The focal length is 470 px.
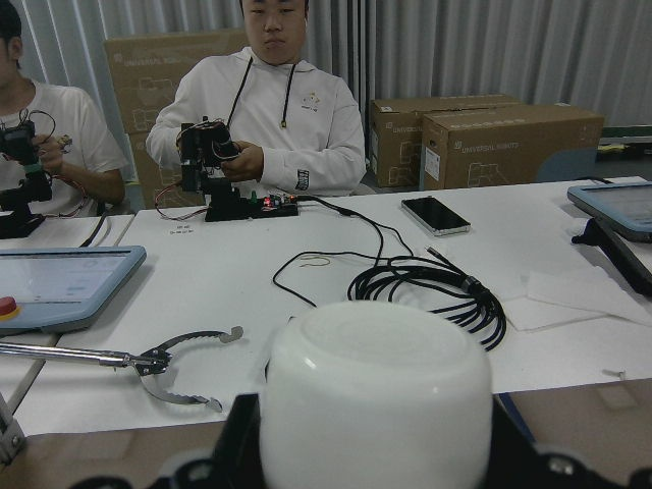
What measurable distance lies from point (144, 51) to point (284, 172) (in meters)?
1.721

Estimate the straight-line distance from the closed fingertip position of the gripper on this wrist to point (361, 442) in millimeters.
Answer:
54

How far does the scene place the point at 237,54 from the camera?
1371 millimetres

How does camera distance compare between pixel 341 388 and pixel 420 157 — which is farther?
pixel 420 157

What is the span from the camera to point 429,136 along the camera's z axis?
2.693 m

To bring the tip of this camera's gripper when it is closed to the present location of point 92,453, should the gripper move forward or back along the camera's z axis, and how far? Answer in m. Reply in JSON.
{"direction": "forward", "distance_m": 0.254}

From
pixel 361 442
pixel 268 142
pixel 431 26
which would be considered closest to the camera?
pixel 361 442

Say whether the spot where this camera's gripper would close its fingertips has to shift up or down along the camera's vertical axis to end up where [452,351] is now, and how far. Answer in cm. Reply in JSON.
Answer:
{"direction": "up", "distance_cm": 3.2}

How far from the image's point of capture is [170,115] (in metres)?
1.378

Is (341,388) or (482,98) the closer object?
(341,388)

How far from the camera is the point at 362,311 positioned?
13.9cm

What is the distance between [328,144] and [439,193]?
404 mm

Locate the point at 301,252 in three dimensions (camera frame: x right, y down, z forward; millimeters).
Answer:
(-57, 19, 870)

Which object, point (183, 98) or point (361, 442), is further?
point (183, 98)

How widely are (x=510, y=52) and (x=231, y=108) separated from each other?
249.6 centimetres

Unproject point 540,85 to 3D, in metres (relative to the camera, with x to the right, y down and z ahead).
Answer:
(1.445, -1.085, 3.258)

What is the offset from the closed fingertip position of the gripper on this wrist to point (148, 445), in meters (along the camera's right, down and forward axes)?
(-0.175, 0.122, 0.260)

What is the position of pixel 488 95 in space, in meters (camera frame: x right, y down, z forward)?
(1.042, -0.974, 3.132)

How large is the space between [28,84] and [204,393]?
1.100 m

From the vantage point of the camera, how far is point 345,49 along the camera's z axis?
9.745ft

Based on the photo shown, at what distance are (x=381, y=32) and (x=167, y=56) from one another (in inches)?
51.53

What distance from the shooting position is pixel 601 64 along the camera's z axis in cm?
324.2

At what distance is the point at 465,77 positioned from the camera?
10.356ft

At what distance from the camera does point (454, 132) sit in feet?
8.011

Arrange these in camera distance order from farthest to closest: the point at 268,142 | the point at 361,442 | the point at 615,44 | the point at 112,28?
the point at 615,44
the point at 112,28
the point at 268,142
the point at 361,442

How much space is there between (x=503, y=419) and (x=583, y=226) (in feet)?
2.978

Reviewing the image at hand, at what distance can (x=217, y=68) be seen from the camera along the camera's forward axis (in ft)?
4.394
